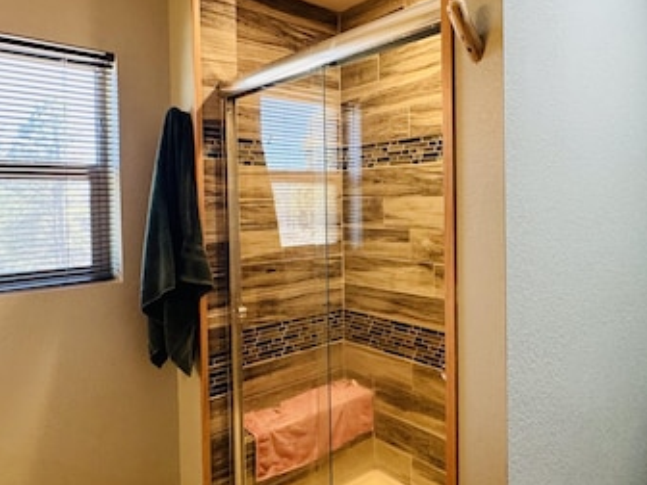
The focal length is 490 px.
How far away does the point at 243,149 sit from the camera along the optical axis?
191 cm

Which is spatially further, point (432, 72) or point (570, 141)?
point (432, 72)

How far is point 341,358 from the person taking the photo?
2153mm

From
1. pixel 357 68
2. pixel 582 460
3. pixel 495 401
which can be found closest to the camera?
pixel 495 401

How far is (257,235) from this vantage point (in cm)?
199

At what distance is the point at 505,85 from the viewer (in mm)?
857

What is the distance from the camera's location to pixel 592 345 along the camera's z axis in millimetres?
1132

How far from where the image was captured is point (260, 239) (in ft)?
6.54

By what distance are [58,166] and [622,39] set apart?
182 centimetres

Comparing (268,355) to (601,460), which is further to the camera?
(268,355)

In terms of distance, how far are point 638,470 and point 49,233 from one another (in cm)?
201

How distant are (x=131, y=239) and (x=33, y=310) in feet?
1.25

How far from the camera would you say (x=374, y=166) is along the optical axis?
2.05m

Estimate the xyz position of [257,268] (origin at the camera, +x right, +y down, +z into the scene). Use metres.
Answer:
(-0.25, 0.09, 2.00)

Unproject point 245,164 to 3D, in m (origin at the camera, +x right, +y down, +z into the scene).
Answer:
(-0.29, -0.31, 1.93)

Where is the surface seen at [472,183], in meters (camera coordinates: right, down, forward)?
(0.30, -0.12, 0.93)

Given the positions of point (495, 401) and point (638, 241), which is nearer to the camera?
point (495, 401)

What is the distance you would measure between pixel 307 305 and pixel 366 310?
0.29 metres

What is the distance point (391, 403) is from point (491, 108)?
166cm

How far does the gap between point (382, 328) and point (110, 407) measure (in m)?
1.10

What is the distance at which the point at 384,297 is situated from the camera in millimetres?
2146

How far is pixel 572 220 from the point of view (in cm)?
104

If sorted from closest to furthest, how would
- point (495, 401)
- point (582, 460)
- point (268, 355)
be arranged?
point (495, 401) → point (582, 460) → point (268, 355)
